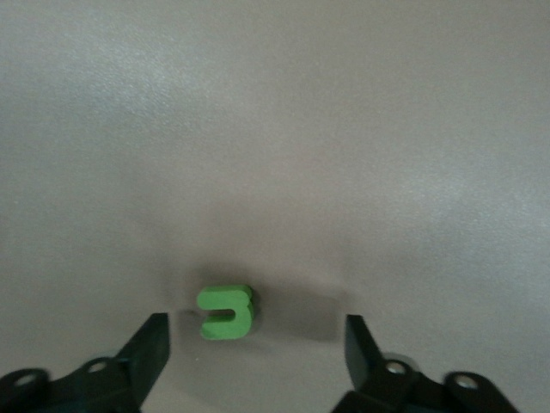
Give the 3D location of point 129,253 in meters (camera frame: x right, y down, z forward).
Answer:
(-0.070, 0.020, 0.157)

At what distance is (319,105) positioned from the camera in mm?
145

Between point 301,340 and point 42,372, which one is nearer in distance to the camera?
point 42,372

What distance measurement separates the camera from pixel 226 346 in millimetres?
161

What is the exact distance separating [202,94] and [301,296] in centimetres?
10.2

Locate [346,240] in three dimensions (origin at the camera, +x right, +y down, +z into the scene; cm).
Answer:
(3.2, 1.4, 15.3)

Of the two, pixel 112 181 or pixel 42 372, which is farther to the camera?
pixel 112 181

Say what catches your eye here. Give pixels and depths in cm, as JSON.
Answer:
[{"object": "green U-shaped letter", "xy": [243, 318], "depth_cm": 15.1}]

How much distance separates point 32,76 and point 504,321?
0.24 meters

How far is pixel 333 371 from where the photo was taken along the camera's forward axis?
0.16 m

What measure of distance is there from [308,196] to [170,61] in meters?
0.09

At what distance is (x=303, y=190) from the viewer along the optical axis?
0.494 feet

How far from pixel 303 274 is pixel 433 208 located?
66 mm

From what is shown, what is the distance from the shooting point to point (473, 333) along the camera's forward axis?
0.16 m

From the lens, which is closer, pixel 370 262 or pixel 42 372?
pixel 42 372

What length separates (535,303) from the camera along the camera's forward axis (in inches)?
6.05

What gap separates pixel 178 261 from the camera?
0.16m

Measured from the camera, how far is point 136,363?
4.68 inches
